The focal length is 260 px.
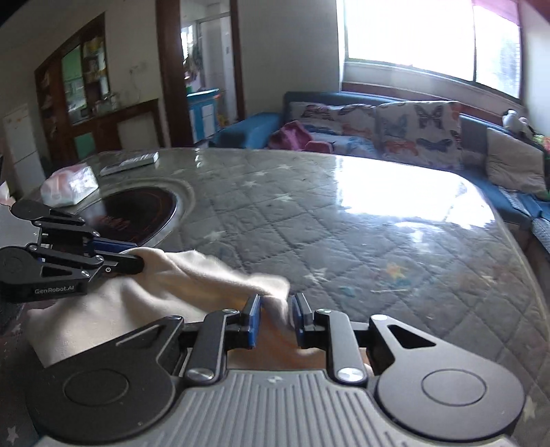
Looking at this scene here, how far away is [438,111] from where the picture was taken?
1.31 metres

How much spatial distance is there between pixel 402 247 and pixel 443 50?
9.175 feet

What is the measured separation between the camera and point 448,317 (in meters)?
0.18

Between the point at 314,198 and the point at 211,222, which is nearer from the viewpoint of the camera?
the point at 211,222

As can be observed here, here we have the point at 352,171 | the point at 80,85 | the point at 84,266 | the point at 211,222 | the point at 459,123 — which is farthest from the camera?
the point at 80,85

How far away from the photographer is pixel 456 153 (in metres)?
1.37

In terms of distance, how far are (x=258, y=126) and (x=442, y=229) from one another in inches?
51.80

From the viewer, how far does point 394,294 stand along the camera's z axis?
210 millimetres

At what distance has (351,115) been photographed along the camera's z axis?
1.53 m

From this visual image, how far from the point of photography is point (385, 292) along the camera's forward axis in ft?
0.70

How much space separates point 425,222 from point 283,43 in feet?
6.35

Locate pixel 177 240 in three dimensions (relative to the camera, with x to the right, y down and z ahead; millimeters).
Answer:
(-117, 3, 292)

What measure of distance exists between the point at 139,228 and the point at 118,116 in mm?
2123

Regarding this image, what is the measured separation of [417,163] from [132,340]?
69.42 inches

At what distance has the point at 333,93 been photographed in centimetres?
163.7

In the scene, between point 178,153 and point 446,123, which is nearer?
point 178,153

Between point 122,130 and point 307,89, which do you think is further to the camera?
point 122,130

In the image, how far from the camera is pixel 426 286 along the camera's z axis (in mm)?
212

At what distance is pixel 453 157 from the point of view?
4.524 ft

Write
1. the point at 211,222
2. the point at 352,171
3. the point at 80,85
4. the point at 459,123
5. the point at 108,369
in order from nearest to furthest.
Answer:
the point at 108,369
the point at 211,222
the point at 352,171
the point at 459,123
the point at 80,85

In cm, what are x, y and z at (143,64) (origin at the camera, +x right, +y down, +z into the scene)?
(-129.9, -171.1, 184.8)

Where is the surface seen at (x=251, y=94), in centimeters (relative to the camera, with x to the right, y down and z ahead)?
(-19.6, -117.7, 185.8)

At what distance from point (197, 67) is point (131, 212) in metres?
3.80
